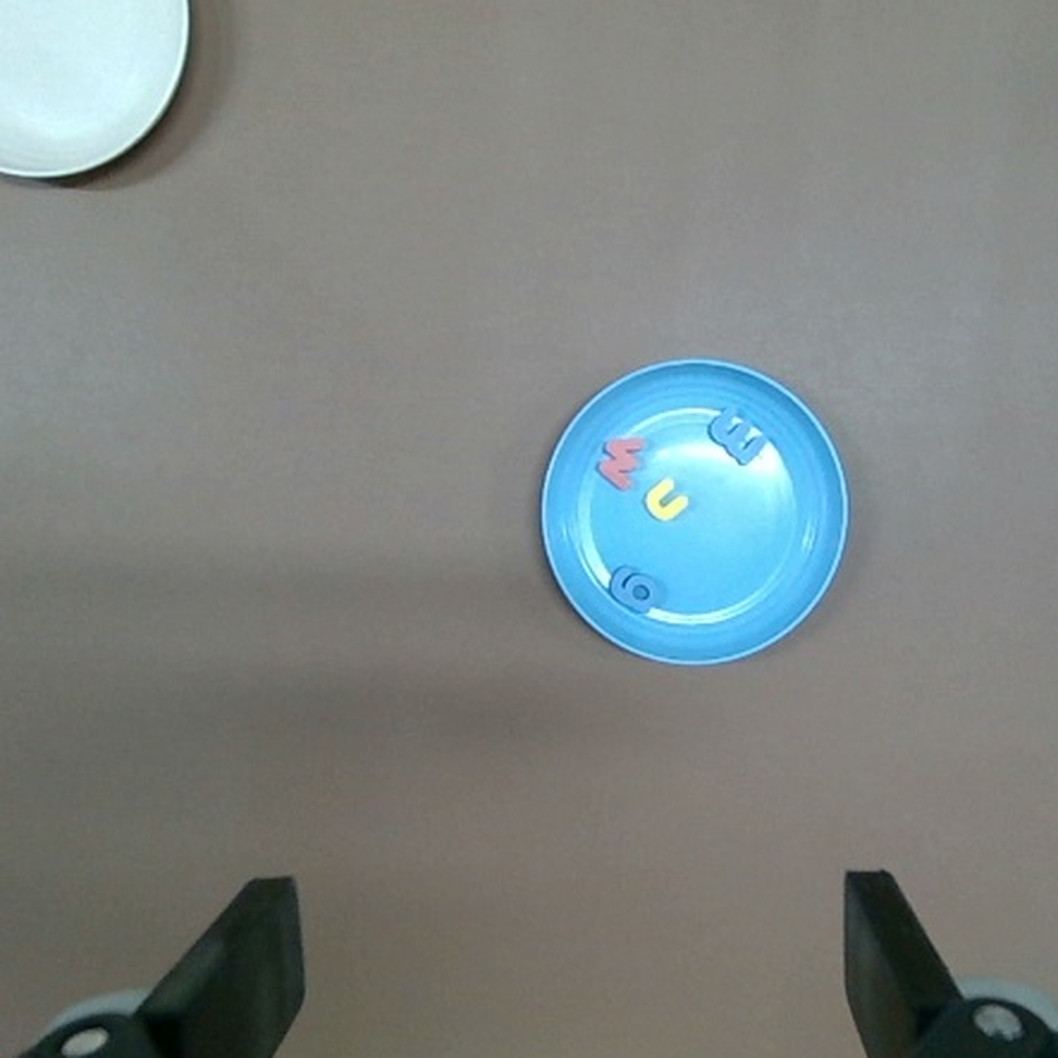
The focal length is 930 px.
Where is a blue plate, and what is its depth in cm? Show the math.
Position in the image: (770, 567)
Endpoints: (540, 513), (849, 513)
Apparent size = 849 − 540 = 309 px
Physical size ≈ 19.9 cm
Distance = focal length × physical size / apparent size = 930 × 19.9 / 309 = 59.9 cm
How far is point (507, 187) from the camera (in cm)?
60.1
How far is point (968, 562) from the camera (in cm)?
62.2
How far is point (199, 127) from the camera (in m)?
0.599
